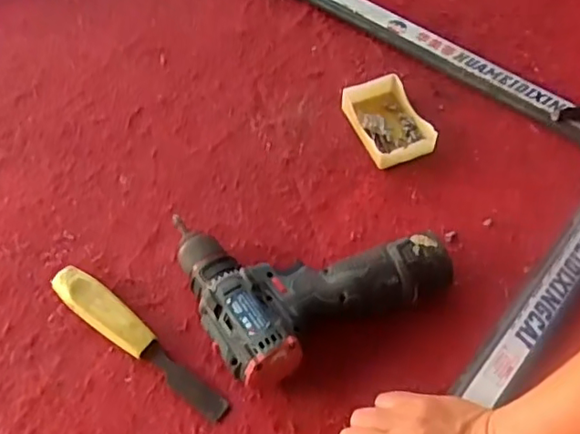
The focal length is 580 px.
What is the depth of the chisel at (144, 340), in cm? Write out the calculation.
Edges: (57, 273), (226, 413)
Physical size ~ 18.7 cm
Apparent size = sqrt((226 - 57)**2 + (413 - 273)**2) = 219 px
Depth = focal length * physical size / apparent size = 580 * 18.7 / 219 = 49.5 cm
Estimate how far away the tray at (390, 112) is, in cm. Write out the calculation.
Edges: (365, 82), (413, 159)
Physical size ~ 9.7 cm
Apparent size = sqrt((413 - 365)**2 + (159 - 82)**2) = 91 px
Depth = focal length * physical size / apparent size = 580 * 9.7 / 91 = 61.8 cm
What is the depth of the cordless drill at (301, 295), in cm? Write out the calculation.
Edges: (178, 261), (452, 279)
Physical size ~ 24.5 cm
Apparent size = sqrt((452 - 178)**2 + (279 - 261)**2) = 275 px
Depth = focal length * physical size / apparent size = 580 * 24.5 / 275 = 51.7 cm
